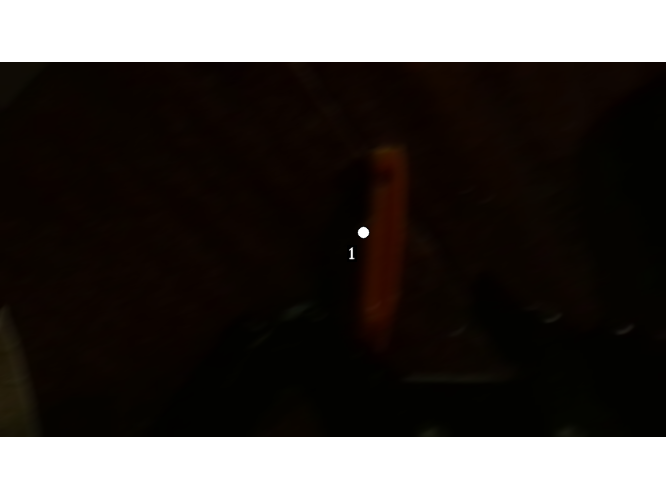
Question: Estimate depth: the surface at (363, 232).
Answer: 17.2 centimetres.

